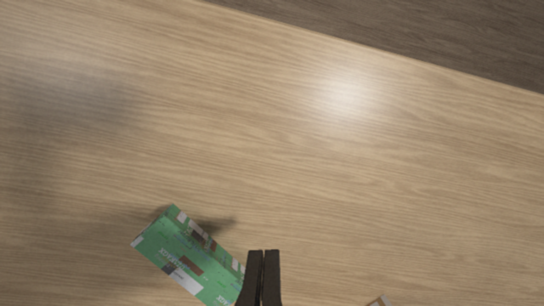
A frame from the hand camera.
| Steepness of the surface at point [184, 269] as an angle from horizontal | 0 degrees |
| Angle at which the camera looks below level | 76 degrees |
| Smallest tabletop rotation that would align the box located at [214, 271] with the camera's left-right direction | 49 degrees |
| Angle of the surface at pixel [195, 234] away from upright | 0 degrees |
